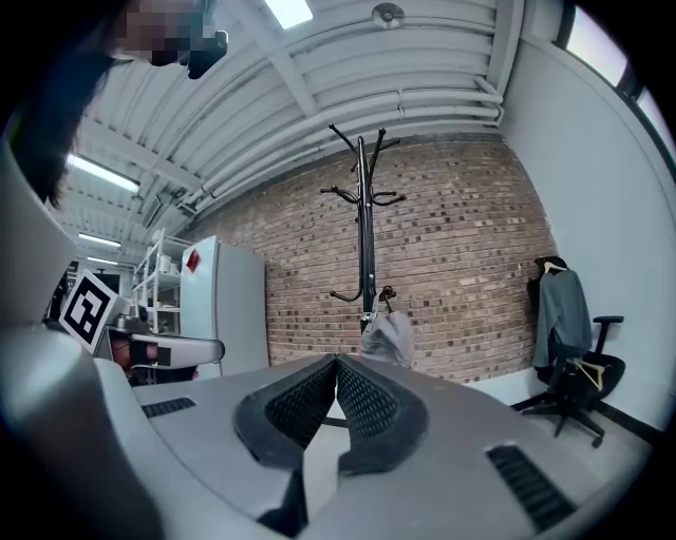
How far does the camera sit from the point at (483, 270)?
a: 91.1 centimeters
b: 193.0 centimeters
a: 91.1 centimeters
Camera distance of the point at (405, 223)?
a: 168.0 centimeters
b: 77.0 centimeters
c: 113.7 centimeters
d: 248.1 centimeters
c: 113.7 centimeters
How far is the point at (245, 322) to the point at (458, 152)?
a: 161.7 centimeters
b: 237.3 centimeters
b: 237.3 centimeters
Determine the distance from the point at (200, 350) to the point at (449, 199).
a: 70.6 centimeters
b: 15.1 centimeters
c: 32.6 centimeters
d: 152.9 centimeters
d: 152.9 centimeters
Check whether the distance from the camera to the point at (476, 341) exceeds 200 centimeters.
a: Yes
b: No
b: No
